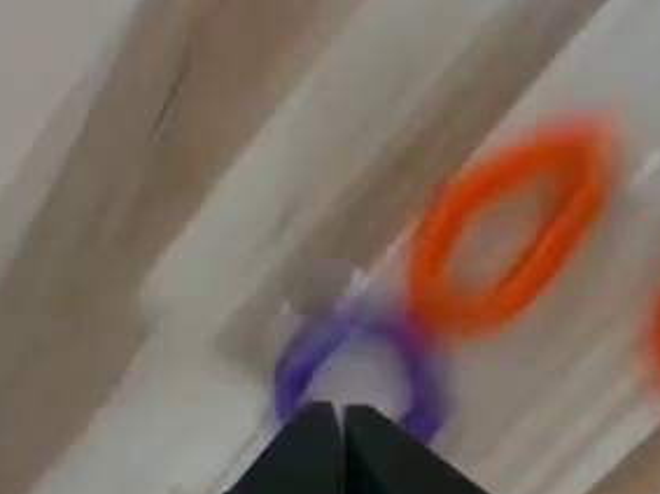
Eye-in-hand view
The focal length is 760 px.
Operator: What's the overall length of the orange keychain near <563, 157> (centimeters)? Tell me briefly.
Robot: I'd say 6.4 centimeters.
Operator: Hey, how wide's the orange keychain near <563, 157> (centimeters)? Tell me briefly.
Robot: Maybe 3.3 centimeters.
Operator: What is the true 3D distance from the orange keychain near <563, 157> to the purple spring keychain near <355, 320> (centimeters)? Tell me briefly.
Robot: Somewhere around 6.3 centimeters.
